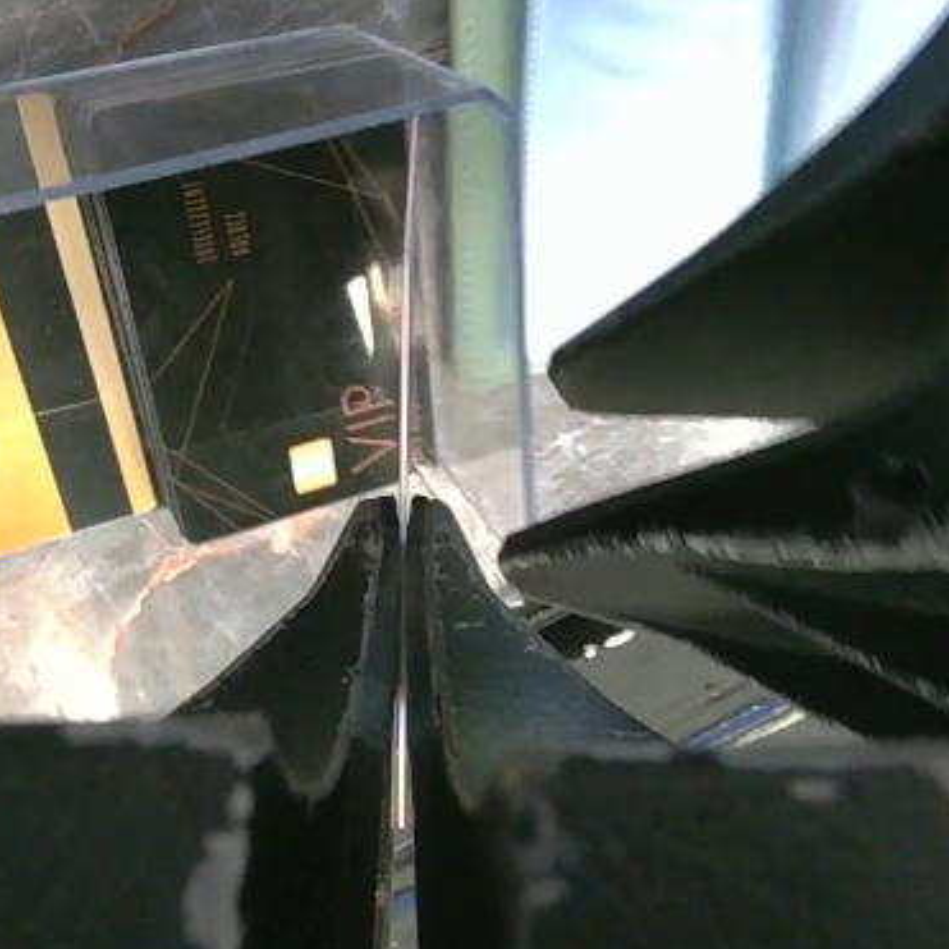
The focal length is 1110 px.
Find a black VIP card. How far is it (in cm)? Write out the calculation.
Pixel: (254, 244)
Endpoints: (131, 371), (398, 309)
Size in pixels = sqrt((398 - 131)**2 + (371 - 309)**2) = 274 px
Physical size ~ 5.3 cm
Depth = focal length * physical size / size in pixels = 1110 * 5.3 / 274 = 21.5 cm
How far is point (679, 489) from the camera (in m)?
0.140
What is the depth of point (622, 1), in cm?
21.6
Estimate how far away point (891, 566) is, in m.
0.130
